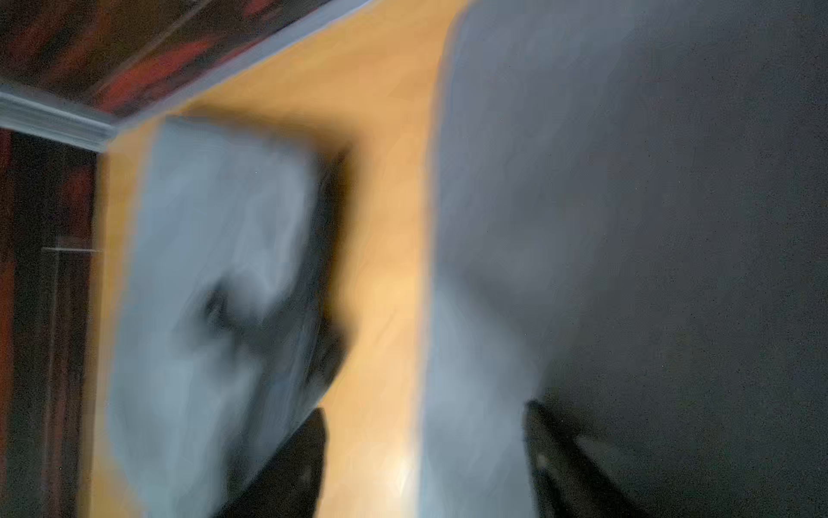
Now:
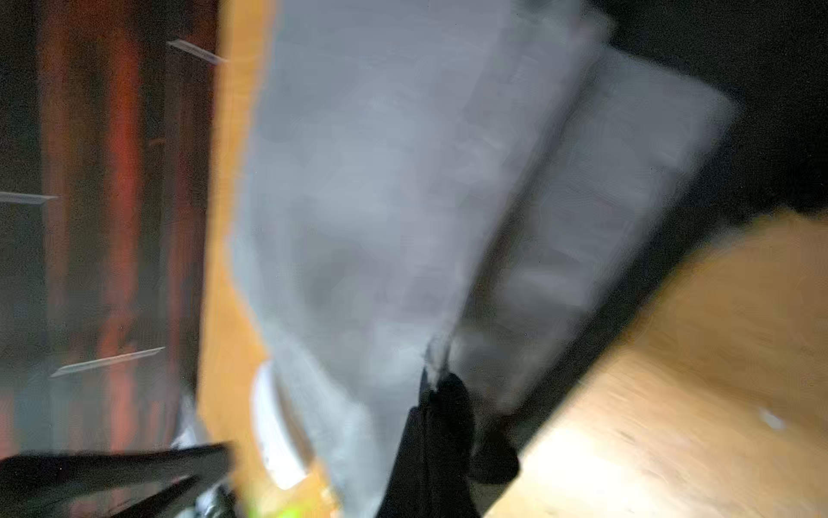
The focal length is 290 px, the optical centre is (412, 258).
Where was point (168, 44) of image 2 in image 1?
[44, 250]
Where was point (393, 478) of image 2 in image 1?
on the gripper
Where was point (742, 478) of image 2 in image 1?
[333, 505]
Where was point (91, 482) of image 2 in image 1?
out of view
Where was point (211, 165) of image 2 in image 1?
[90, 340]
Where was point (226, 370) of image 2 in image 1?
out of view
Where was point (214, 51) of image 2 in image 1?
[91, 246]
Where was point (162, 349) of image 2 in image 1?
out of view
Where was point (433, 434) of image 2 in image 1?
on the gripper
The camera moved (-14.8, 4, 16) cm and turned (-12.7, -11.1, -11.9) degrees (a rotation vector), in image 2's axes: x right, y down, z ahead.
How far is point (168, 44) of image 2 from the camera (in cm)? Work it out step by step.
In image 1: (44, 250)
Lens distortion: small, but non-square pixels can throw off triangulation
Depth ≈ 41.7 cm
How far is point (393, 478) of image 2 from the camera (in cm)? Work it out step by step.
In image 1: it moves with the camera, so can't triangulate
Depth ≈ 6.7 cm
